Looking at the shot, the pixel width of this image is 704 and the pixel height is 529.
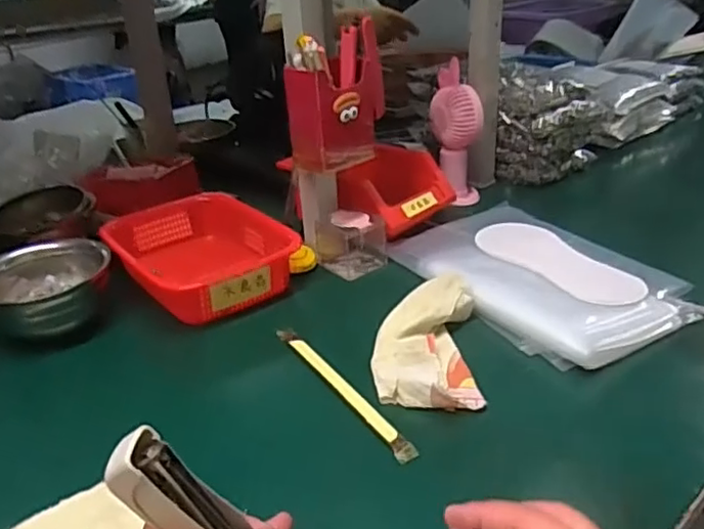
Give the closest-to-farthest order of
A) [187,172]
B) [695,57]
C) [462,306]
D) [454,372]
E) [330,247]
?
[454,372] → [462,306] → [330,247] → [187,172] → [695,57]

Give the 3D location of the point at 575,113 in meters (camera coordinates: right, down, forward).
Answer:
(0.321, -0.217, 0.948)

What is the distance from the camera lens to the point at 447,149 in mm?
889

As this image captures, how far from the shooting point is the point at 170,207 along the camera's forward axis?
0.803 meters

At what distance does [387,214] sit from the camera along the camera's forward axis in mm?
749

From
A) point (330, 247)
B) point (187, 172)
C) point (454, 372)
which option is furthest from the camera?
point (187, 172)

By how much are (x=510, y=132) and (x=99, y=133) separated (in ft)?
1.943

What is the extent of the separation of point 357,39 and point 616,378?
39.9cm

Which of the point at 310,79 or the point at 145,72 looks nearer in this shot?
the point at 310,79

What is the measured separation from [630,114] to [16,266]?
38.36 inches

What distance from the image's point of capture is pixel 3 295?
25.89 inches

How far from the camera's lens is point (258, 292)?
667 millimetres

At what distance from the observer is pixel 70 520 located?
0.432m

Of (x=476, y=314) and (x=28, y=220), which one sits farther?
(x=28, y=220)

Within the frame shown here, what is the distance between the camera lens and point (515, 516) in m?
0.313

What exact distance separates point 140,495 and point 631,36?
1.504 m

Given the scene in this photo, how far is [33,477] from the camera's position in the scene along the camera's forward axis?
65.2 cm

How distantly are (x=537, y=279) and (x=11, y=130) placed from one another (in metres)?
0.704

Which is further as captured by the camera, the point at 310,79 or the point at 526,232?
the point at 526,232

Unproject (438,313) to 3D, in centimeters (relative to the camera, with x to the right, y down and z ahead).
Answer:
(7.7, 4.4, 59.1)

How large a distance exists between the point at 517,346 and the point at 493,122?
0.435 meters

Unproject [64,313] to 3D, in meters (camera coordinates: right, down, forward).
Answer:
(-0.268, 0.046, 0.619)

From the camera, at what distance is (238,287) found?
647 mm
